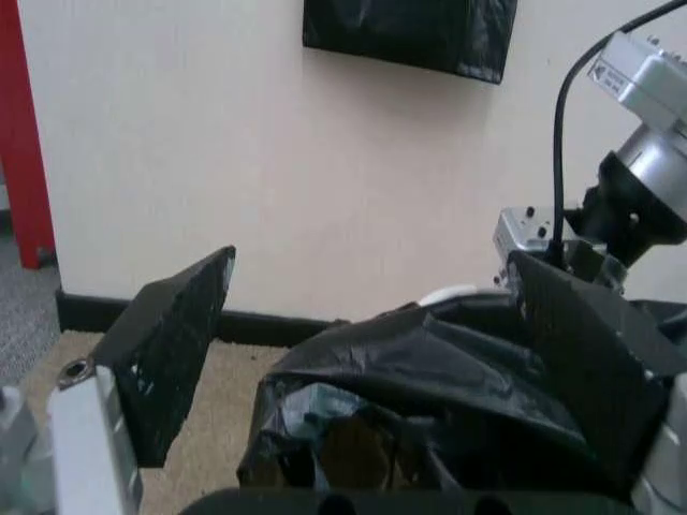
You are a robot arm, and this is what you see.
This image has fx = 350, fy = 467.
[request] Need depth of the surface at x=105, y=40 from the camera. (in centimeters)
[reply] roughly 49.1 cm
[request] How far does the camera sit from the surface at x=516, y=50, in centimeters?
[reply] roughly 53.4 cm
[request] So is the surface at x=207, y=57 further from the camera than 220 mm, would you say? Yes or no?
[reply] yes
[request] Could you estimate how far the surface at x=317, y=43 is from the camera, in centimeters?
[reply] roughly 49.8 cm
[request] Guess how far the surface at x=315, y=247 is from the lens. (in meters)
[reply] roughly 0.619 m
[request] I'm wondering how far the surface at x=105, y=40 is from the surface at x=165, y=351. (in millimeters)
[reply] roughly 567 mm
